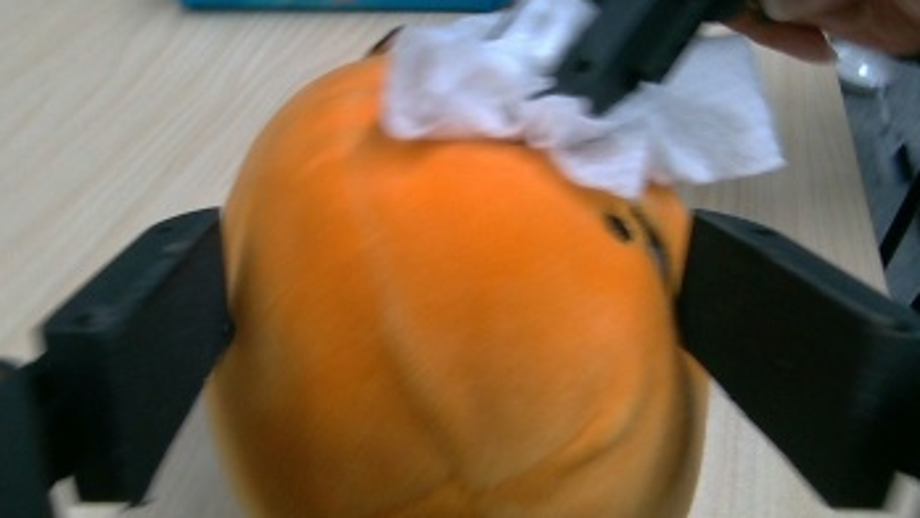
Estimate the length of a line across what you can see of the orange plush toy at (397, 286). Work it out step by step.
True size ~ 7.2 cm
Edge pixels: (231, 286), (678, 286)
Apparent size = 678 - 231 = 447 px
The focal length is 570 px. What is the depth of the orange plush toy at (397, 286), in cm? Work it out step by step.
Depth = focal length * true size / apparent size = 570 * 7.2 / 447 = 9.2 cm
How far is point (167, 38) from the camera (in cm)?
31.5
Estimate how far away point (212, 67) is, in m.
0.297
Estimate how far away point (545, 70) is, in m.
0.104
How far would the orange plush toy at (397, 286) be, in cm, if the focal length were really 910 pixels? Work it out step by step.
Depth = focal length * true size / apparent size = 910 * 7.2 / 447 = 14.7 cm
